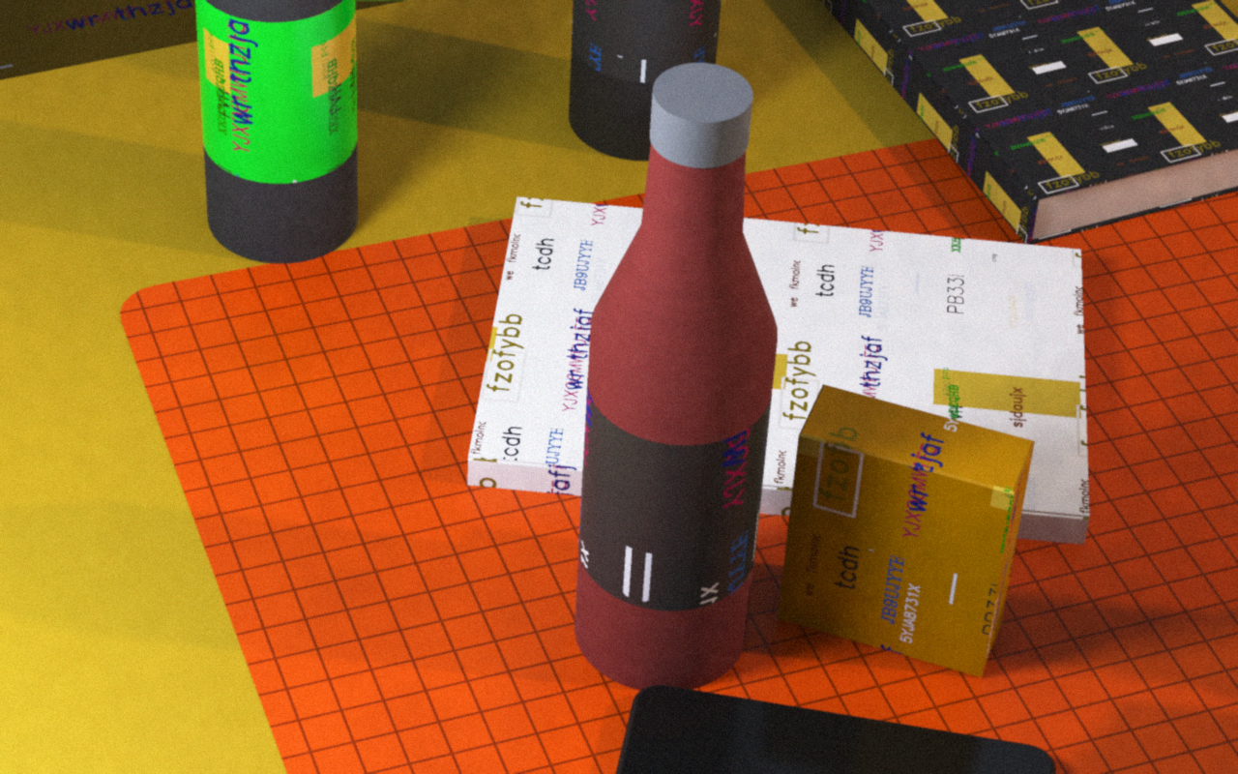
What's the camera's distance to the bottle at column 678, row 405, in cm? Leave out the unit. 96.9
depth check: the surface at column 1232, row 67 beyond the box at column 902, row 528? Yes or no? yes
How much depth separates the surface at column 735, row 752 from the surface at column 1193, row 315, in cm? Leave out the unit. 19.3
